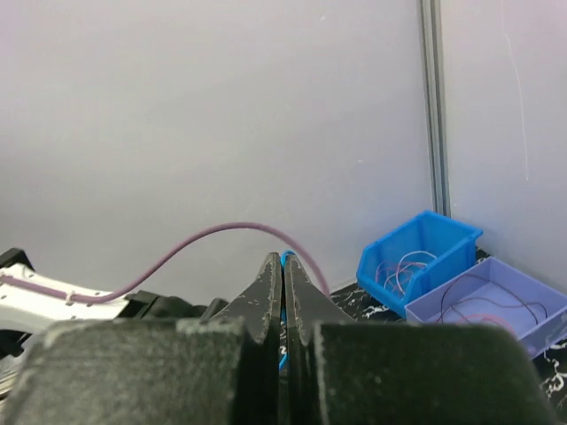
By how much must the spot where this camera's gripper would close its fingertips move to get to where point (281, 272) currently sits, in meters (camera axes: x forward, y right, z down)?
(-0.029, 0.000, 0.000)

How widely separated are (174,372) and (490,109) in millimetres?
762

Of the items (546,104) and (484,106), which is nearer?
(546,104)

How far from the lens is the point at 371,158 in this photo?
2.639 feet

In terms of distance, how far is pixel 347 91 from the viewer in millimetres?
723

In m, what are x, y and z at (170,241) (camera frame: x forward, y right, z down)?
(0.754, -0.253, 0.054)

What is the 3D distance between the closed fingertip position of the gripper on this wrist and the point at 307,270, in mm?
743

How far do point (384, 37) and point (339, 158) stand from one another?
0.258 meters

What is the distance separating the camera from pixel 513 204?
2.248 feet

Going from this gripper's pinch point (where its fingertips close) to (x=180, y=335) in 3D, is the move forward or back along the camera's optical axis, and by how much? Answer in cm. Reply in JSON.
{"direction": "back", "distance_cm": 11.6}

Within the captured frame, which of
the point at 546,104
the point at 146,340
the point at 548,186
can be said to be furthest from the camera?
the point at 548,186

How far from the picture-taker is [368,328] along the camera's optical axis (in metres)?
0.034

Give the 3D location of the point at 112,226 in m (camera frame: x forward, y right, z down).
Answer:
(0.706, -0.358, 0.020)

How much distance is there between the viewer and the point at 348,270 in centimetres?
91.2

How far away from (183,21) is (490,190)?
0.687 m

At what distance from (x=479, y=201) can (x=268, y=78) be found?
0.535 metres

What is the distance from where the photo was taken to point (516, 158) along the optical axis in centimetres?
63.3

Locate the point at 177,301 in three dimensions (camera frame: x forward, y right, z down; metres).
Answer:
(0.376, -0.119, 0.093)

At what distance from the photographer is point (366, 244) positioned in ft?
2.963

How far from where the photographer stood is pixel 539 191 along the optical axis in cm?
61.4

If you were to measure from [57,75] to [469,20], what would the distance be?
2.384 feet

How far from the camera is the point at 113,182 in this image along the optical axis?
671mm

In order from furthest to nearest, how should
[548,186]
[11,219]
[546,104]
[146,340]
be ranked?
[11,219], [548,186], [546,104], [146,340]

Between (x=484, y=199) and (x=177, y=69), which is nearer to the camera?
(x=177, y=69)

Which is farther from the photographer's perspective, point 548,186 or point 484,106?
point 484,106

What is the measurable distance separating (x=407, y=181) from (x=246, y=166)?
40.2 centimetres

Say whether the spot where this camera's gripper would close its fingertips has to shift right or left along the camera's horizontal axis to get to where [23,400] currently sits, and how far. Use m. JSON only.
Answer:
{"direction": "left", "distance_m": 0.021}
